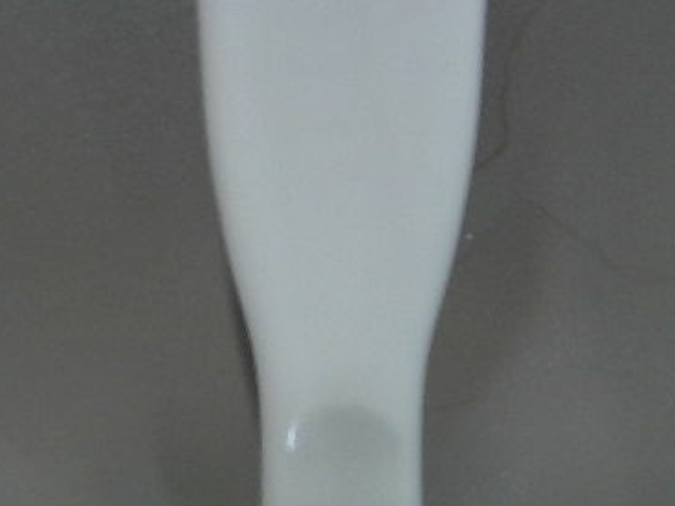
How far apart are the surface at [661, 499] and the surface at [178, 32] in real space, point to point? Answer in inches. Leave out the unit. 5.8
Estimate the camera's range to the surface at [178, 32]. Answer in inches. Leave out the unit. 6.6
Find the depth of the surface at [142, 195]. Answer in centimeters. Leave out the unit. 17.6
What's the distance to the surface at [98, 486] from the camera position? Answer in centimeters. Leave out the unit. 19.0
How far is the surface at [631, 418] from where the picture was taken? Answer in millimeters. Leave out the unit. 194
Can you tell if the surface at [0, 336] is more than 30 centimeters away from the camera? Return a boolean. false
